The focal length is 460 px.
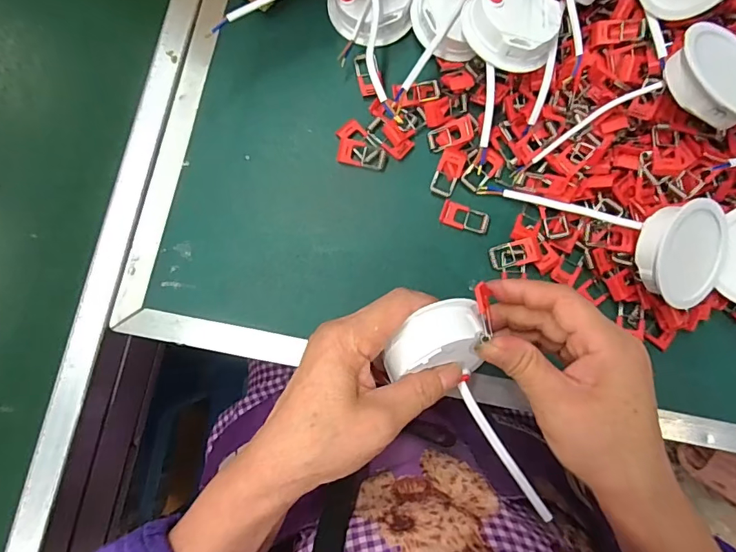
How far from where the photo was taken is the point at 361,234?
343 mm

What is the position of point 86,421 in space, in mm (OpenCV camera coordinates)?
(-201, 104, 332)

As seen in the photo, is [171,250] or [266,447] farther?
[171,250]

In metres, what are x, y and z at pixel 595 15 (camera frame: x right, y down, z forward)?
(0.179, -0.205, 0.352)

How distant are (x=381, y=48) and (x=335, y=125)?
0.246ft

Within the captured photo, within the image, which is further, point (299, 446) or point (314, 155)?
point (314, 155)

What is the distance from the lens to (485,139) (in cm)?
32.9

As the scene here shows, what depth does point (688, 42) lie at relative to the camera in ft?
0.90

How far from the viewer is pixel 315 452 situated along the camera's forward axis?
0.22 m

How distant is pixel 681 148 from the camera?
313mm

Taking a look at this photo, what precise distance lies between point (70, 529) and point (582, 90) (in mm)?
504

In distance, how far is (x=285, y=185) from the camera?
1.148 feet

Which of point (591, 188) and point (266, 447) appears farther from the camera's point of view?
point (591, 188)

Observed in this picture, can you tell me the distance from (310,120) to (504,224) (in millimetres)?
170

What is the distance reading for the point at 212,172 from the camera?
1.139 feet

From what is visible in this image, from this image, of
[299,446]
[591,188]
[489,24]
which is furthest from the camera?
[591,188]

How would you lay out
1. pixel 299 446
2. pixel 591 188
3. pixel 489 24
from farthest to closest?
pixel 591 188 → pixel 489 24 → pixel 299 446

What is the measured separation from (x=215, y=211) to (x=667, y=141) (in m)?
0.33

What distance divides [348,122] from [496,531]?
0.994 feet

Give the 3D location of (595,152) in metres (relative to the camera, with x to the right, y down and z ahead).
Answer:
(0.168, -0.092, 0.333)

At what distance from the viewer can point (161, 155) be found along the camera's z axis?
13.66 inches

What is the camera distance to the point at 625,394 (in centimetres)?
22.6

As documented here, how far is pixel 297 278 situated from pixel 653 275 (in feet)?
0.79
